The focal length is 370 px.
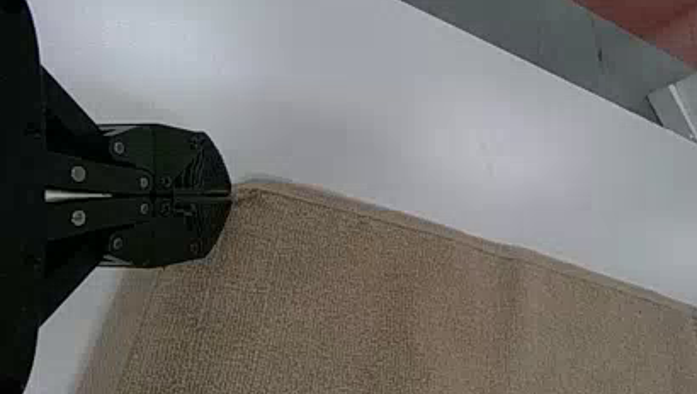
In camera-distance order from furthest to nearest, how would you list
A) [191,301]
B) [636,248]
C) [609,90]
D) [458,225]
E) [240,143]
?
1. [609,90]
2. [636,248]
3. [458,225]
4. [240,143]
5. [191,301]

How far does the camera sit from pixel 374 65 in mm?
268

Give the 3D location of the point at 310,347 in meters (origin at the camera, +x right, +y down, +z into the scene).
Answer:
(-0.020, 0.081, 0.197)

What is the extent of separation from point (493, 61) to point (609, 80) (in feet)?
6.202

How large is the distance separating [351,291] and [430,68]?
18.2 centimetres

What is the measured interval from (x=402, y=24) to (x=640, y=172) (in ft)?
0.847

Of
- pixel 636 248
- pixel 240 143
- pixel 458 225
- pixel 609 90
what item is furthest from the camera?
pixel 609 90

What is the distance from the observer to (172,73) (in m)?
0.217

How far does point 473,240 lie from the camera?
0.251 metres

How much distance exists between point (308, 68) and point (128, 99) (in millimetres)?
110

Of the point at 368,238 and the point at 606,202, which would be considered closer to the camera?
the point at 368,238

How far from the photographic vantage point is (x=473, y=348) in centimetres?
22.7

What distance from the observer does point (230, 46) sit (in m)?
0.234

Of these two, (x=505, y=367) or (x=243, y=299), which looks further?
(x=505, y=367)

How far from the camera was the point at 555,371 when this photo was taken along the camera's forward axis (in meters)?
0.242

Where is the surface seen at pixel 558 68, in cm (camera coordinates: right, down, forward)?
(95.3, -58.3, 164.2)

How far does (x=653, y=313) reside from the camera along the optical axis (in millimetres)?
287

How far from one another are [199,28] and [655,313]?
39.7 centimetres

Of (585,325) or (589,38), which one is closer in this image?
(585,325)

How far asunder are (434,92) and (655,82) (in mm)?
2290

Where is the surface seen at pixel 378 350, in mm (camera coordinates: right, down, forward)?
(17, 87, 208)

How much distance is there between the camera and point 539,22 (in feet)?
5.564

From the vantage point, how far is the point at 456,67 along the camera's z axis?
0.294 m
